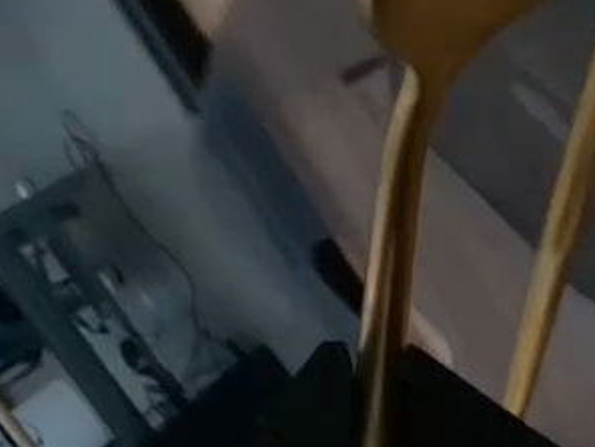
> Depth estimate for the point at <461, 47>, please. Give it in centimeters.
9.1
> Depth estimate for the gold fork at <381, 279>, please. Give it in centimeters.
9.7
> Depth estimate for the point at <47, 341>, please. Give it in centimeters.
242.2
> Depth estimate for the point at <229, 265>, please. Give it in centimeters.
227.0
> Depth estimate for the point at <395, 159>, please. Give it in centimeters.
9.4
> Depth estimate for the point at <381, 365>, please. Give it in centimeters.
9.3
